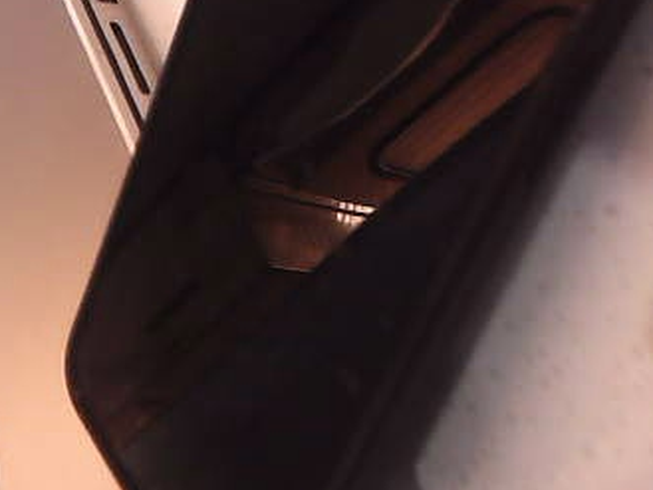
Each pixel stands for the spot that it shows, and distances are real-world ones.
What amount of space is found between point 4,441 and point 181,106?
158mm

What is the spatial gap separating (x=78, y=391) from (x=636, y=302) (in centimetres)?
11.9

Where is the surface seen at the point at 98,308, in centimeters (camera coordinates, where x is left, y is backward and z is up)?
(4.8, -18.9, -1.3)

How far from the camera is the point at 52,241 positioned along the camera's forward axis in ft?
0.785

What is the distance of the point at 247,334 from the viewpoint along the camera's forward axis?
0.167 meters

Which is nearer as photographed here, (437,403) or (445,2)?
(445,2)

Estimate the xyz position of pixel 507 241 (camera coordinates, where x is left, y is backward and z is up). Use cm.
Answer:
(-2.8, -14.1, 0.1)

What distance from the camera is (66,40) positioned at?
223mm

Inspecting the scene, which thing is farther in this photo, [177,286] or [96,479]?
[96,479]

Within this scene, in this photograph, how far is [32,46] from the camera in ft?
0.795

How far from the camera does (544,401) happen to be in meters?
0.141

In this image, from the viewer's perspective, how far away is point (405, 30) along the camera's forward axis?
144mm

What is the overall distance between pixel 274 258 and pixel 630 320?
2.60 inches

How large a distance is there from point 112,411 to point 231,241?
0.046m

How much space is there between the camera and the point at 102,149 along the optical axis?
0.211 meters

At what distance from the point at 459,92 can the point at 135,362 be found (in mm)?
89

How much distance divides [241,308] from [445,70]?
0.060 m

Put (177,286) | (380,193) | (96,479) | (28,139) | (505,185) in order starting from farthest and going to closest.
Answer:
(28,139), (96,479), (177,286), (380,193), (505,185)

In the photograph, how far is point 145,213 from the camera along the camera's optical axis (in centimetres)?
18.2

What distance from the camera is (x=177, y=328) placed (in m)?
0.178

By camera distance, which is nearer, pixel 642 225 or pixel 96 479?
pixel 642 225

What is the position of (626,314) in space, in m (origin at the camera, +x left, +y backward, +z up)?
(-0.042, -0.129, -0.010)

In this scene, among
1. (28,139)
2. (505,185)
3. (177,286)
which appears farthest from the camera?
(28,139)
